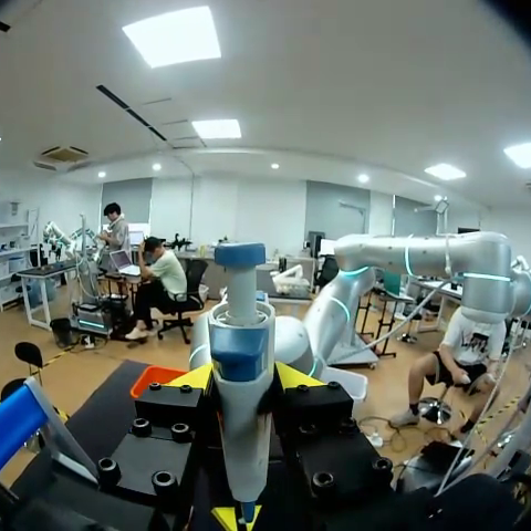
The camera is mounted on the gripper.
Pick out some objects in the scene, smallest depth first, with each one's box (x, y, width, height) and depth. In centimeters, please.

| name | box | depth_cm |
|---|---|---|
| orange plastic bin | [129, 365, 58, 33] | 63.5 |
| white plastic bin | [319, 367, 49, 36] | 149.3 |
| black trash can | [50, 317, 29, 31] | 197.0 |
| laptop | [110, 250, 30, 27] | 248.8 |
| black office chair | [157, 260, 51, 84] | 262.0 |
| black office chair | [315, 256, 25, 33] | 393.0 |
| black computer monitor | [308, 231, 17, 27] | 505.9 |

